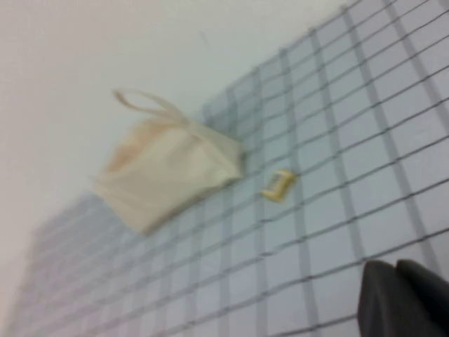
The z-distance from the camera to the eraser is 17.4 inches.
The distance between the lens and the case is 19.2 inches.
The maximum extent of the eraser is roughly 1.5 inches.
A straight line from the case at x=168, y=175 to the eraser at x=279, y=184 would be 5.1 inches long.
